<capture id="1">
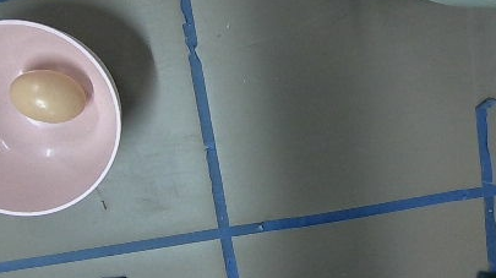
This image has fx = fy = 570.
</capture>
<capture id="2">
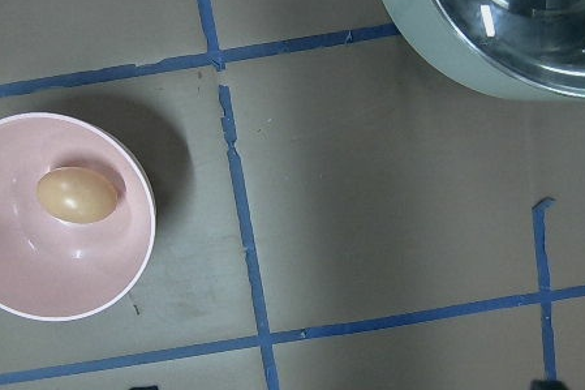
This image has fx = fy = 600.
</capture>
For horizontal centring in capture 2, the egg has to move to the right.
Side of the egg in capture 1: left.
